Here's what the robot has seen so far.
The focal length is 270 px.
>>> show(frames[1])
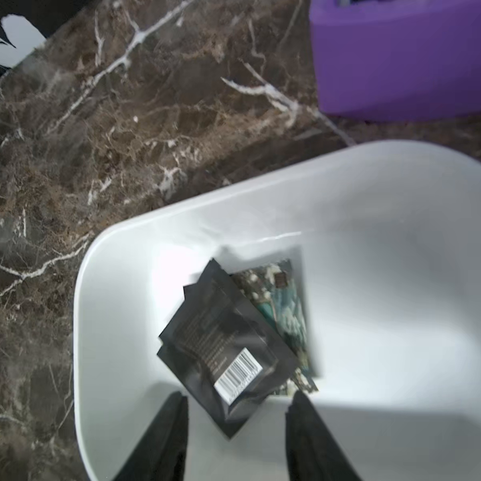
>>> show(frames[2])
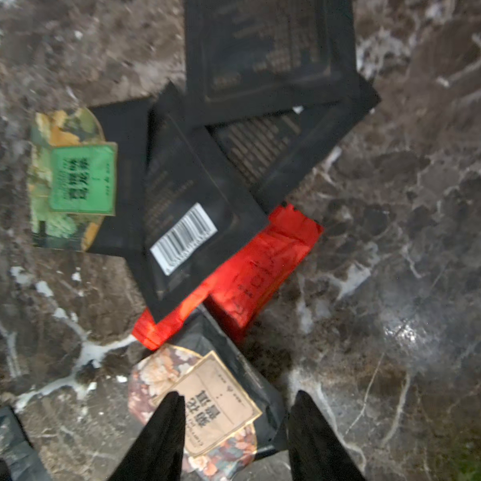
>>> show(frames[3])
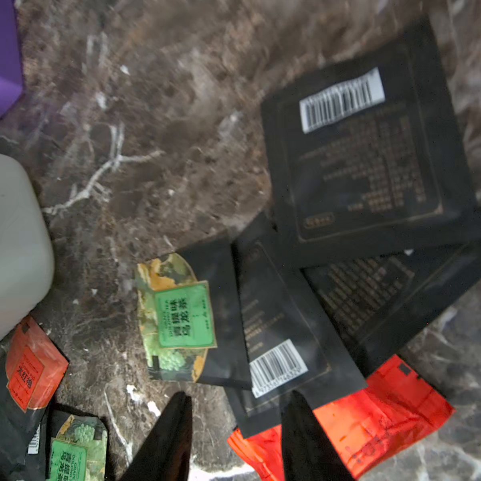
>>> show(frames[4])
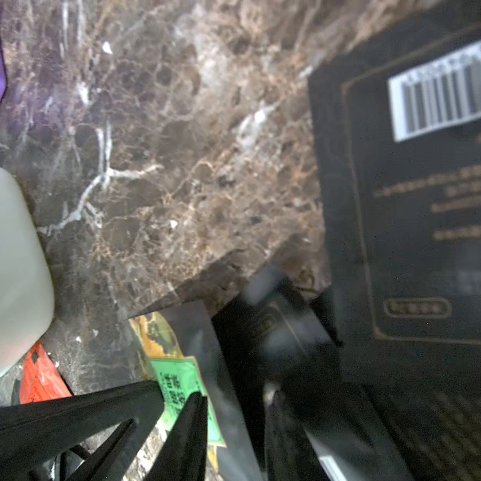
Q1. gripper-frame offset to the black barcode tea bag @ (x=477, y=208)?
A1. The three-part move needed to put the fingertips on the black barcode tea bag @ (x=477, y=208) is 61 millimetres right, 66 millimetres up and 2 millimetres forward.

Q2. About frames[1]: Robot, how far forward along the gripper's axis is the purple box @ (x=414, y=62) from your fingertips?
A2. Only counting the approach direction, the purple box @ (x=414, y=62) is forward of the fingertip plane by 84 millimetres.

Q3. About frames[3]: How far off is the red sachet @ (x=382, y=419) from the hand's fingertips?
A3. Distance from the claw tips to the red sachet @ (x=382, y=419) is estimated at 73 millimetres.

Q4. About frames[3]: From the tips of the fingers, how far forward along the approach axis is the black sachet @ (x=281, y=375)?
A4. For the fingertips to be even with the black sachet @ (x=281, y=375), the arm must advance 36 millimetres.

